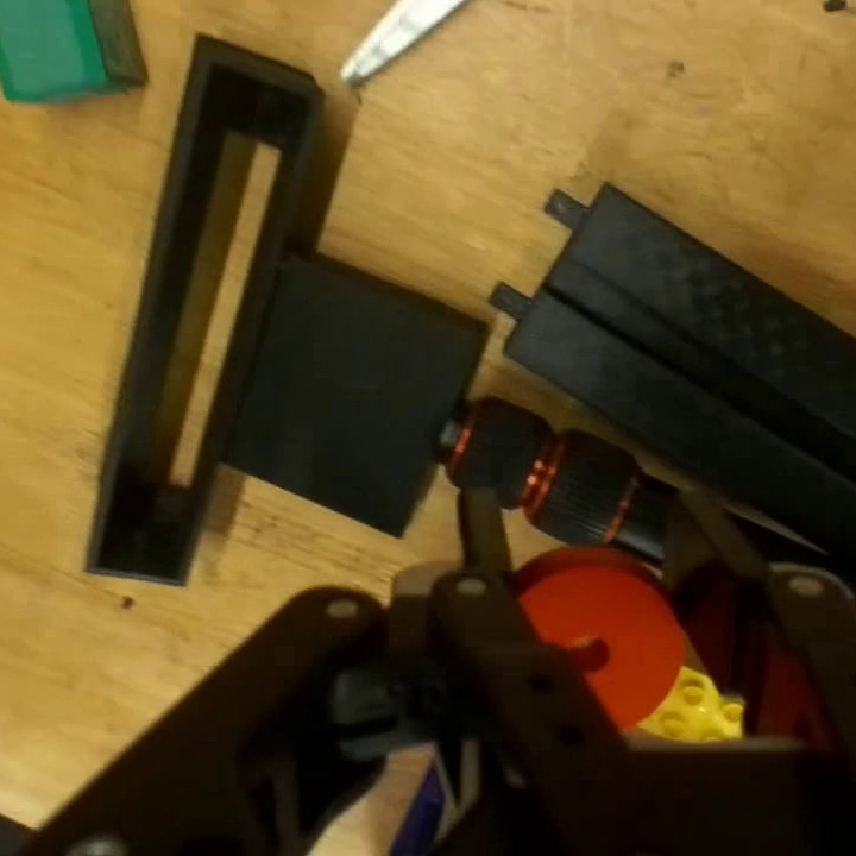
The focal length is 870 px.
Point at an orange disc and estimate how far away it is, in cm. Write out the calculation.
Pixel: (593, 598)
Edge pixels: (550, 553), (669, 690)
Size in the image = sqrt((669 - 550)^2 + (690 - 553)^2) = 181 px
Real size: about 3.3 cm
Depth = focal length * real size / size in the image = 870 * 3.3 / 181 = 15.9 cm
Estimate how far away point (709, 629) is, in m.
0.15
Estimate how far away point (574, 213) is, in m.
0.29
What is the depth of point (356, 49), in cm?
28.3
